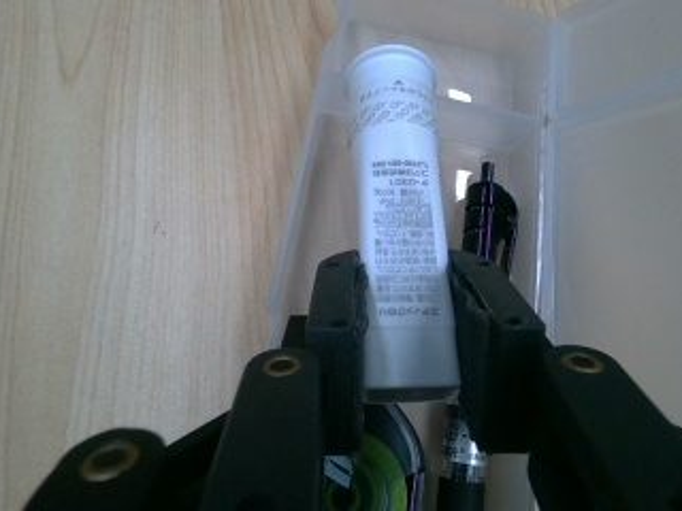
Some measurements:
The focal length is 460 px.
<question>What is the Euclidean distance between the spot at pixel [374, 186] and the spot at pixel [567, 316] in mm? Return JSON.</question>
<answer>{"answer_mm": 89}</answer>
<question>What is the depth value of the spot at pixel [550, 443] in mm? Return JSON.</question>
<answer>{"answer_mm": 66}</answer>
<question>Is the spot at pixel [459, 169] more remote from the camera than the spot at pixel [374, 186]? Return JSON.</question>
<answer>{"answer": true}</answer>
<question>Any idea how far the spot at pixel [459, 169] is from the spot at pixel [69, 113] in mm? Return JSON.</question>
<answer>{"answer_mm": 127}</answer>
